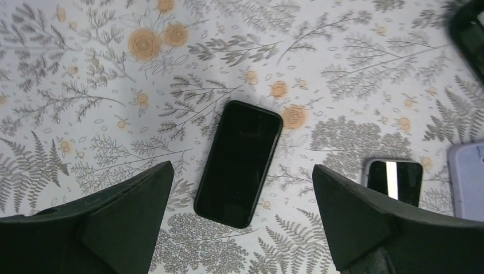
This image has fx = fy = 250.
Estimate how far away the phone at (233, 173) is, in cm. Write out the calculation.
Real span ≈ 14.9 cm
Edge pixels: (218, 222), (256, 107)
Apparent span = √((256 - 218)² + (222 - 107)²) = 121 px
Distance from the camera = focal length · real span / apparent span = 250 · 14.9 / 121 = 30.8 cm
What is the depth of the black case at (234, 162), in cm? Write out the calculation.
Real span ≈ 7.4 cm
Edge pixels: (209, 154), (266, 174)
Apparent span = √((266 - 209)² + (174 - 154)²) = 60 px
Distance from the camera = focal length · real span / apparent span = 250 · 7.4 / 60 = 30.8 cm
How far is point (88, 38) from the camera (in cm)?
29.8
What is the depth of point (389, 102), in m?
0.31
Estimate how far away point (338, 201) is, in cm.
10.8
